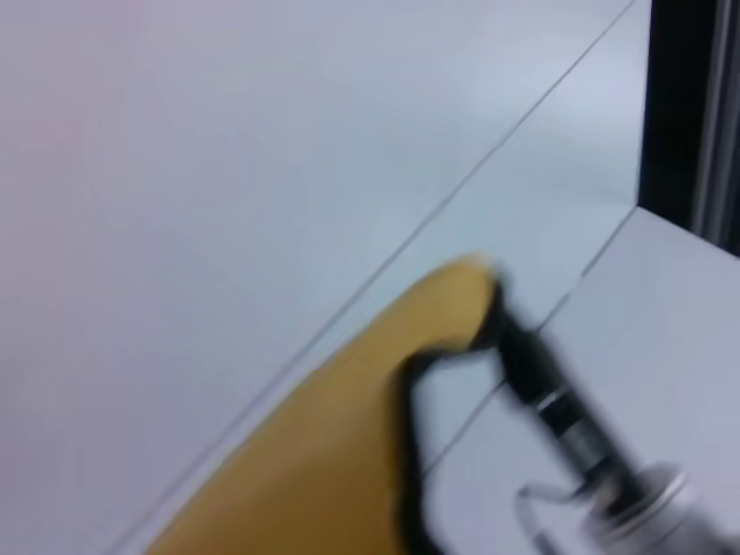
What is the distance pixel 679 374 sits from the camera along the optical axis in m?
1.002

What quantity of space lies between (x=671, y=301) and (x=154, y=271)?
2.732 feet

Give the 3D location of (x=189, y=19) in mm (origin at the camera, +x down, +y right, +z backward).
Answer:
(-154, -102, -417)

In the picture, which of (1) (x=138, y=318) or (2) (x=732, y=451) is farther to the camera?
(2) (x=732, y=451)

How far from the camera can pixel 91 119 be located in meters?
0.397

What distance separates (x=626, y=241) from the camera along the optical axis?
1.086 metres

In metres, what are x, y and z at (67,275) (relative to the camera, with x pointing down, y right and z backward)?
(-0.003, -0.176, -0.425)

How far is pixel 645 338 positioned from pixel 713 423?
14.3cm

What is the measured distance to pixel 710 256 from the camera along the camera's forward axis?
1.093 meters

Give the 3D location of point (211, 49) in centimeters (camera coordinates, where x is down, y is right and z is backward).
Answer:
(-14.2, -9.3, -43.6)

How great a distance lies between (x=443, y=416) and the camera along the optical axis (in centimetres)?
90.6

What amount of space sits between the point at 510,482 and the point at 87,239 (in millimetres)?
668

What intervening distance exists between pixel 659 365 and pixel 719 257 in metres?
0.222

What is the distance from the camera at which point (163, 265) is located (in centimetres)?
47.3

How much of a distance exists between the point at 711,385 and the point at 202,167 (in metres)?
0.830

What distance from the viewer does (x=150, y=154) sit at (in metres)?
0.433

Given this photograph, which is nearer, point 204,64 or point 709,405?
point 204,64

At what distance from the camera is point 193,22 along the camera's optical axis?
1.378 feet

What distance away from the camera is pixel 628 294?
1.047m

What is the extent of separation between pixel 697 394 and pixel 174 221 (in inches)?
32.12

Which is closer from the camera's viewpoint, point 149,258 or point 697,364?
point 149,258
